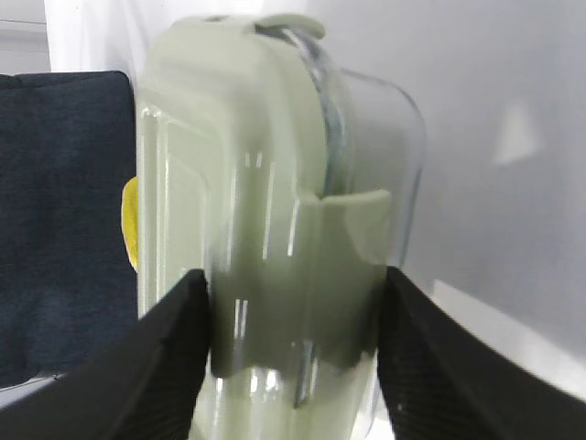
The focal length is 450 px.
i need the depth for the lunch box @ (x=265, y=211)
10 cm
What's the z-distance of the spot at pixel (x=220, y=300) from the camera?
11 cm
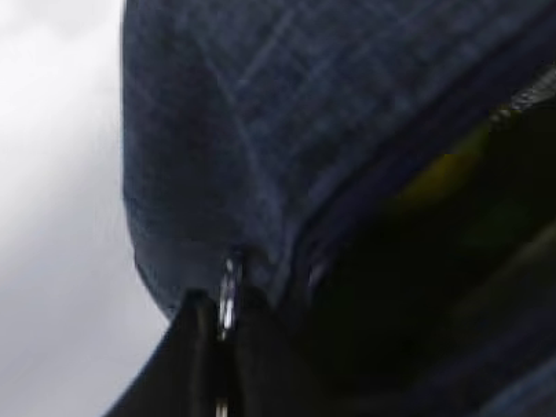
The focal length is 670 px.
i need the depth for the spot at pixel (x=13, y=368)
29 cm
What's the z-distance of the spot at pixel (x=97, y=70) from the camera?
40 cm
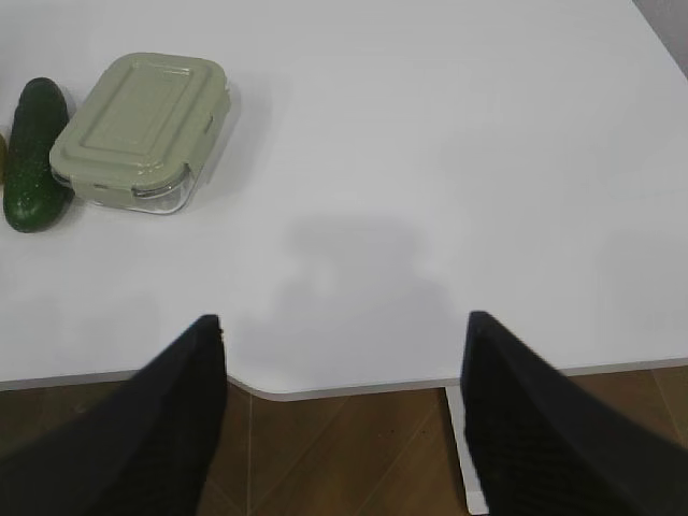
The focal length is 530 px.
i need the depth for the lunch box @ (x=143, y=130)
39 cm
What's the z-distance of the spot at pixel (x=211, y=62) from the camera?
43 cm
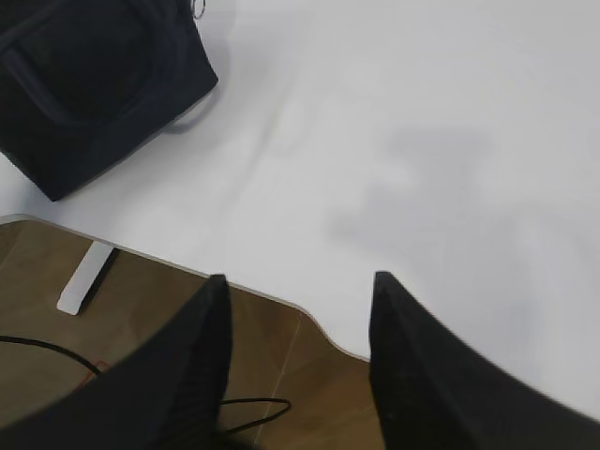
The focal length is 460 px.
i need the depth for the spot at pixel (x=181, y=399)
7 cm
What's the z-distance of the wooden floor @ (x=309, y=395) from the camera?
113 cm
